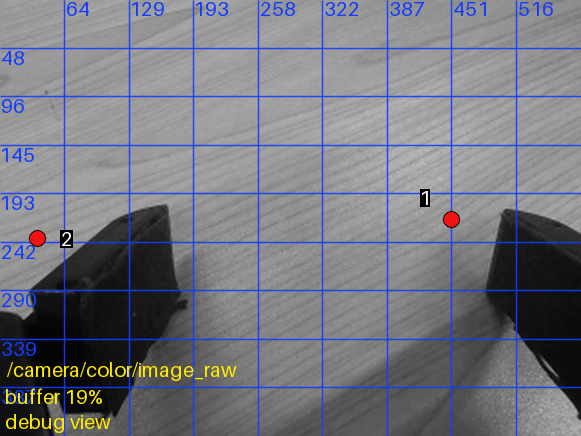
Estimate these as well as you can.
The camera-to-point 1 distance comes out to 12.7 centimeters.
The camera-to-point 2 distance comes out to 12.1 centimeters.
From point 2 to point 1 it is 13.1 centimeters.
